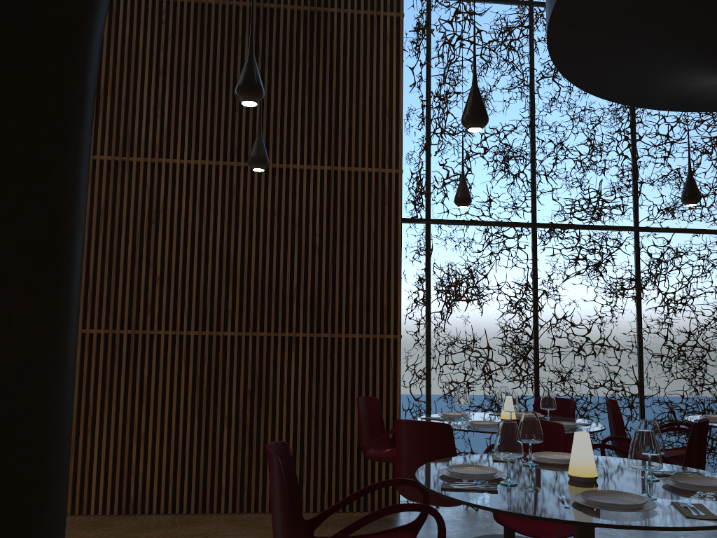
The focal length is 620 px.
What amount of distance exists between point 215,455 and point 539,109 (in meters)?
5.78

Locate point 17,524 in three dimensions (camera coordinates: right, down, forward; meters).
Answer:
(-0.74, 0.52, 1.35)

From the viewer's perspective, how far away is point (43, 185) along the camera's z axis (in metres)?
1.43

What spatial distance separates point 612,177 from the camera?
26.2 ft

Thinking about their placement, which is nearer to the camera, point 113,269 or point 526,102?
point 113,269

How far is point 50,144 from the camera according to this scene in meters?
1.44

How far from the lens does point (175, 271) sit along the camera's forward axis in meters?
6.88

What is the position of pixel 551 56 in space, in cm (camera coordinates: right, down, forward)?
(158, -188, 509)

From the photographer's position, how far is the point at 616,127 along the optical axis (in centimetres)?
807

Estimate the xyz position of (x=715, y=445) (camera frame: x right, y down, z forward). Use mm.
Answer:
(4465, 1995, 7769)

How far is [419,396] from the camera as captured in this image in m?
7.44

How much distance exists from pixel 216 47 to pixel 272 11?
81cm

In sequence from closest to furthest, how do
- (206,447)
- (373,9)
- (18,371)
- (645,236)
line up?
(18,371) < (206,447) < (373,9) < (645,236)

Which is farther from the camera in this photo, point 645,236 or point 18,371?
point 645,236

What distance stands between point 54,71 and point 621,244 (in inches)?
283

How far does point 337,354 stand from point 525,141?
364 cm

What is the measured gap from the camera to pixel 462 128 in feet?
25.7

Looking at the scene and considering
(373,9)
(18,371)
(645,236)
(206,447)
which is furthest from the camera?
(645,236)

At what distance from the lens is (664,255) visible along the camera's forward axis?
796 cm

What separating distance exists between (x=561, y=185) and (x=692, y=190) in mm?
1501

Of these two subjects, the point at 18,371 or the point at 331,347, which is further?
the point at 331,347

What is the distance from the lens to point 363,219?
717cm

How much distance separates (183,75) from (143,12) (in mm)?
855
